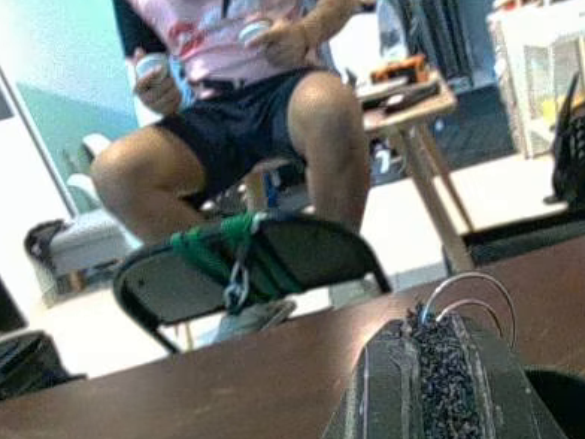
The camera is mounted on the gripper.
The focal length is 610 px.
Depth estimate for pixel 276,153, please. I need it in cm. 118.0 cm
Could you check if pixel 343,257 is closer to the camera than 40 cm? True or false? False
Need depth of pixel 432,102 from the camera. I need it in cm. 119.2 cm
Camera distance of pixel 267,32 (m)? 1.085 m
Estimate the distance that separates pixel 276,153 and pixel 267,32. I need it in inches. 8.8 in
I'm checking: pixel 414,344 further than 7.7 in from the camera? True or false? False
